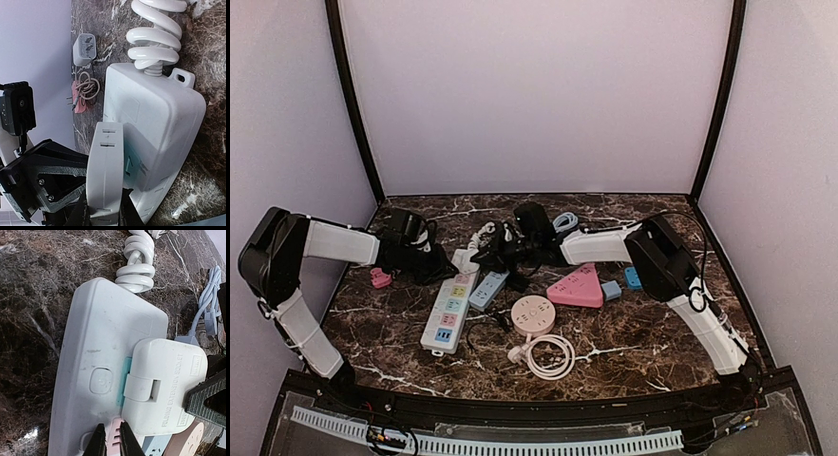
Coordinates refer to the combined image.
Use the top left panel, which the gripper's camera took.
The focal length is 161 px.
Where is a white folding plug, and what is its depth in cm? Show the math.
Pixel: (105, 165)
Endpoints: (86, 173), (123, 175)
Size in pixels = √((123 - 86)² + (175 - 173)²) = 37 px
Physical size ≈ 1.8 cm
Distance = focal length · physical size / size in pixels = 161 · 1.8 / 37 = 7.8 cm
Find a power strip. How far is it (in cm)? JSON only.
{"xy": [164, 118], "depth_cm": 7.4}
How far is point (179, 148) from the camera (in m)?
0.084
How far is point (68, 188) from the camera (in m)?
0.155
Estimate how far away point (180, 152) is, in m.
0.086
